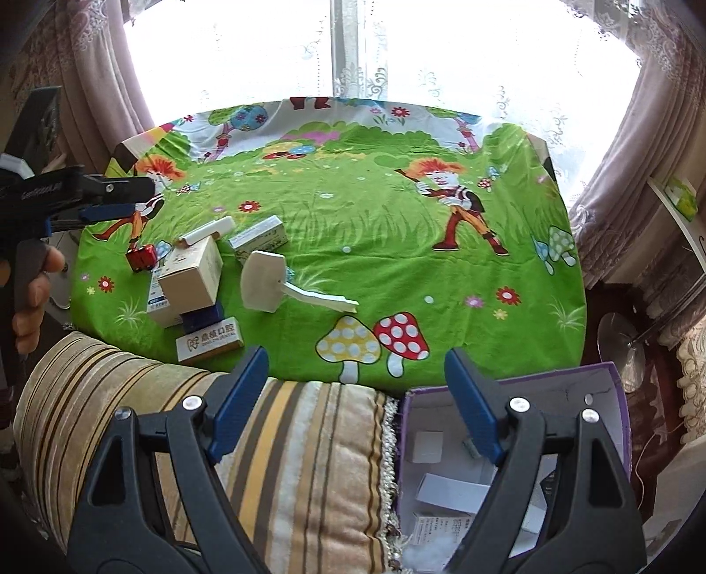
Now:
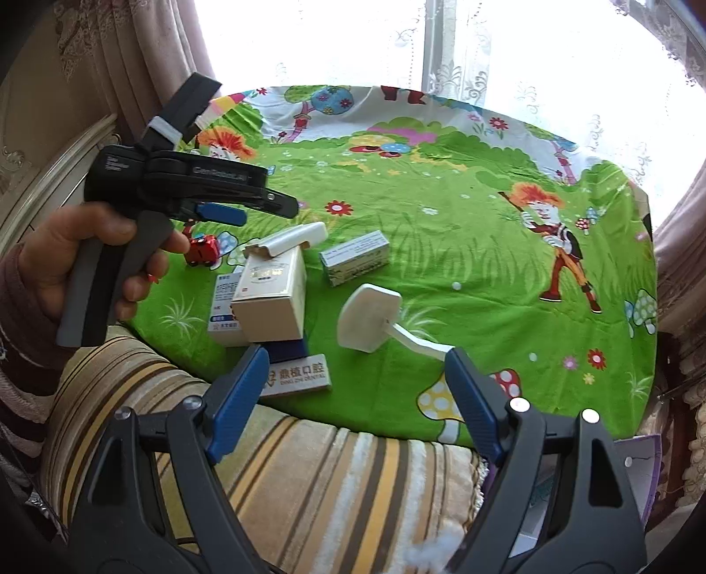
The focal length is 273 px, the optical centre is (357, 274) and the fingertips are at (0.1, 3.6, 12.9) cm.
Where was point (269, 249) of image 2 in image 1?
[187, 239]
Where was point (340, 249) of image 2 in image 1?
[244, 234]
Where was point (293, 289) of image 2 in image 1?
[202, 263]
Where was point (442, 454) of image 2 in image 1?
[337, 388]
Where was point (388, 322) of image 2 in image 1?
[280, 281]
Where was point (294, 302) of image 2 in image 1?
[202, 273]
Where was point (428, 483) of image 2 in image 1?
[318, 409]
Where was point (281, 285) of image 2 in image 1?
[192, 260]
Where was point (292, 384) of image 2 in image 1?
[211, 344]
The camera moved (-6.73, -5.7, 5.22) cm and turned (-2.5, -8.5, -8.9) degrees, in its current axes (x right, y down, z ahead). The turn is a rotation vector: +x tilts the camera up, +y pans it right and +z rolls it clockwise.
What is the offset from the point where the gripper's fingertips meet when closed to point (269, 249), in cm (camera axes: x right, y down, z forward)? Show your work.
Same point in image 1: (187, 239)
Lens distortion: too large to triangulate
Estimated depth ≈ 24.5 cm
Right of the camera ≈ -8.2 cm
Down from the camera ≈ -2.3 cm
Offset = (right, down, depth) - fingertips = (-8.2, -2.3, 24.5) - (0.1, 3.6, 12.9) = (-8.3, -5.9, 11.6) cm
Is that point where the fingertips would close? no
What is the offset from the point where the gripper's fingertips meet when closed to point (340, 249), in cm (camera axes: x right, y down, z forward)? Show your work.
Same point in image 1: (244, 234)
Lens distortion: too large to triangulate
Estimated depth ≈ 28.6 cm
Right of the camera = (x - centre x) · depth / focal length = (340 - 357) · 28.6 / 273 = -1.8 cm
Down from the camera = (y - centre y) · depth / focal length = (249 - 274) · 28.6 / 273 = -2.6 cm
Offset = (right, down, depth) - fingertips = (-1.8, -2.6, 28.6) - (0.1, 3.6, 12.9) = (-1.9, -6.2, 15.7) cm
Is that point where the fingertips would close? no
